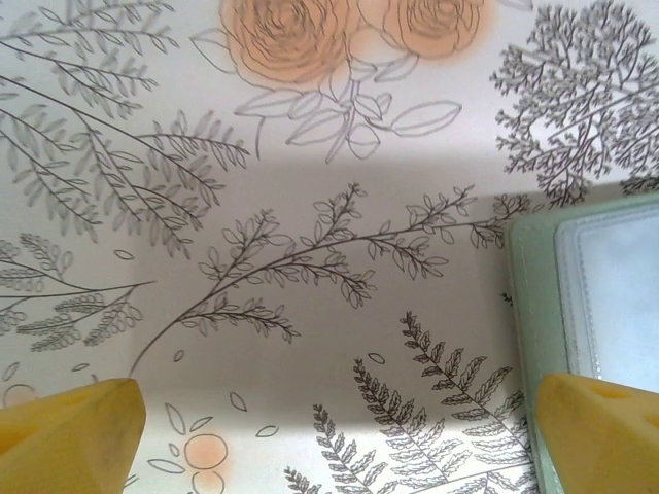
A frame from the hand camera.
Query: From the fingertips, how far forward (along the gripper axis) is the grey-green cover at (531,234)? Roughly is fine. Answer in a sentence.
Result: In the gripper's forward direction, the gap from the tips to the grey-green cover at (531,234) measures 4 cm.
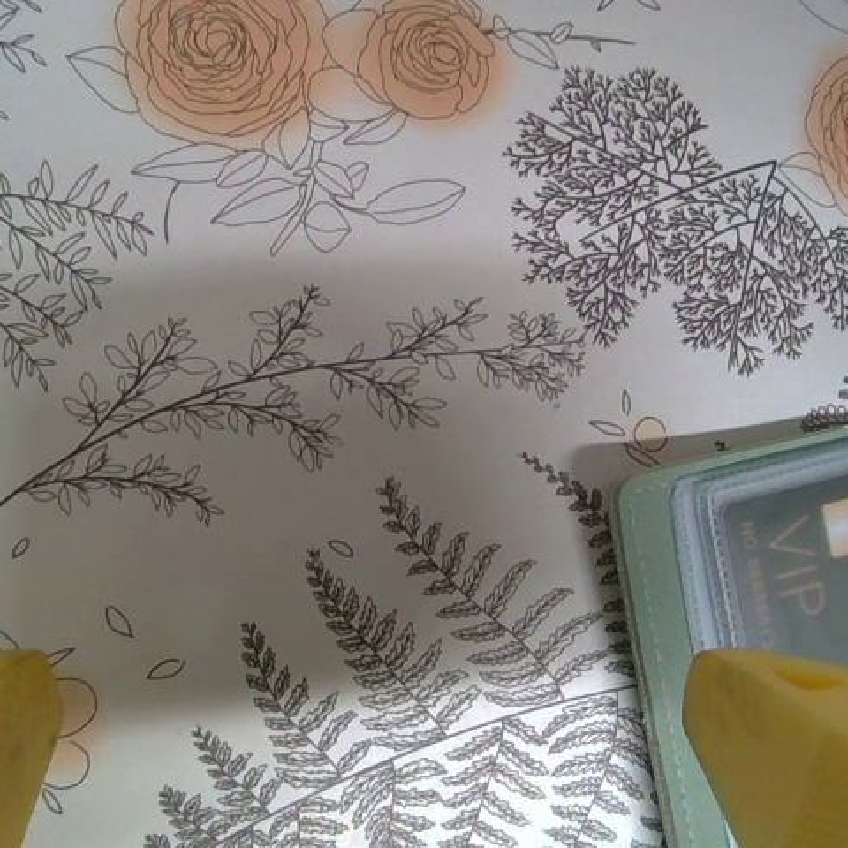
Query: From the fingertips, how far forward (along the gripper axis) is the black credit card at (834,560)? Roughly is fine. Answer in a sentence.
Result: In the gripper's forward direction, the gap from the tips to the black credit card at (834,560) measures 4 cm.
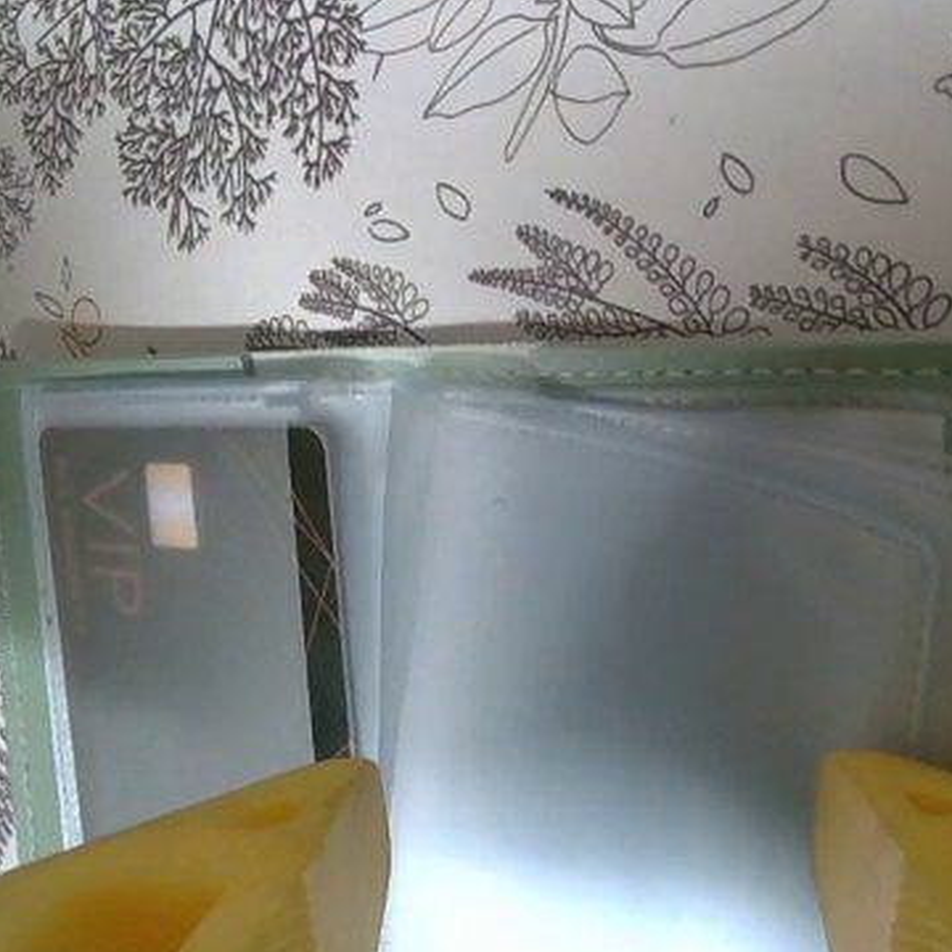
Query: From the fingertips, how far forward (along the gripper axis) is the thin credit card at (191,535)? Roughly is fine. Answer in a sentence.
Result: In the gripper's forward direction, the gap from the tips to the thin credit card at (191,535) measures 4 cm.
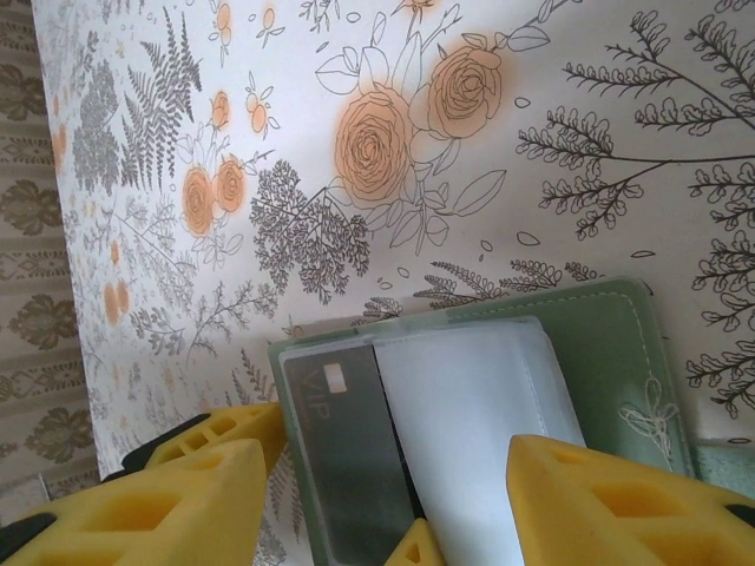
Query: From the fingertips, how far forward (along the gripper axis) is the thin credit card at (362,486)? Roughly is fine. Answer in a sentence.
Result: In the gripper's forward direction, the gap from the tips to the thin credit card at (362,486) measures 5 cm.
